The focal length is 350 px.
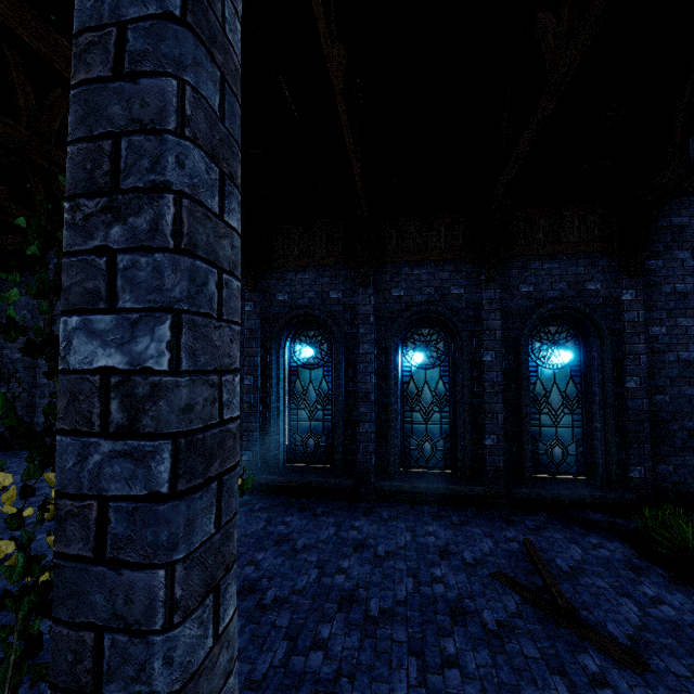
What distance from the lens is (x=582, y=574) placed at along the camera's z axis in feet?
18.1

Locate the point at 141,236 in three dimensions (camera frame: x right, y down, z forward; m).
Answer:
(-0.66, -0.36, 1.12)

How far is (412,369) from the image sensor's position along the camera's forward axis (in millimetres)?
8867

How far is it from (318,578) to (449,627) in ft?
6.63

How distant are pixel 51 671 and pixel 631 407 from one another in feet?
31.9

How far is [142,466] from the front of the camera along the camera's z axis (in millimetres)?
1078

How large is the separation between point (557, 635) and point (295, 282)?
8135 millimetres

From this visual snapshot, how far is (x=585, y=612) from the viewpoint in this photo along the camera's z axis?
4.66 meters

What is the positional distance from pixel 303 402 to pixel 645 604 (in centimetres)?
724

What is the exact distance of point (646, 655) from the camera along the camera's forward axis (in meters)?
3.96

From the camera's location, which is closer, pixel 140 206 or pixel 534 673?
pixel 140 206

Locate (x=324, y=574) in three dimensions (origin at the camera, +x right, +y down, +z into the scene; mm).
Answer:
(-353, 3611, 5516)

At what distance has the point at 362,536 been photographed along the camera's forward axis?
6750mm

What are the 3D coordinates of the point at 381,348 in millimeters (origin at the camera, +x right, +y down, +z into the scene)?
(850, 40, 8633)

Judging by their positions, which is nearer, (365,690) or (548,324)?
(365,690)

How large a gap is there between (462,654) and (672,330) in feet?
26.0

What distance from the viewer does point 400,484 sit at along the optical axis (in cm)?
802

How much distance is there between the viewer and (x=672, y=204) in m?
7.78

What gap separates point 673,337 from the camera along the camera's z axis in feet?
25.0

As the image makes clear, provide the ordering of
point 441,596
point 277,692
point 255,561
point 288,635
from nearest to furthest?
1. point 277,692
2. point 288,635
3. point 441,596
4. point 255,561

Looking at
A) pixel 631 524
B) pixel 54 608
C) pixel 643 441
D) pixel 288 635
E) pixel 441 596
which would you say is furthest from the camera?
pixel 643 441

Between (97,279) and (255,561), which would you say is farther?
(255,561)

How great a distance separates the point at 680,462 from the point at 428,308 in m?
6.30
